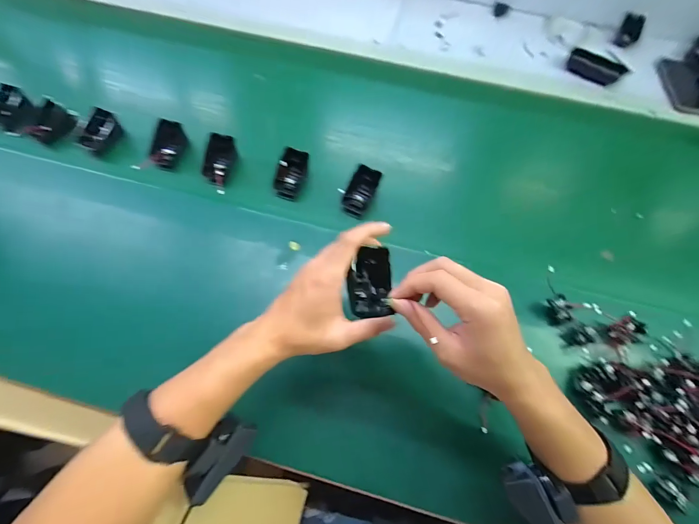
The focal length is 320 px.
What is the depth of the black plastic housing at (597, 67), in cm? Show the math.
Endpoints: (570, 51), (628, 72)
Physical size: about 13.1 cm
Size in pixels = sqrt((628 - 570)^2 + (72 - 51)^2) = 62 px
Distance = focal length * physical size / size in pixels = 320 * 13.1 / 62 = 67.6 cm
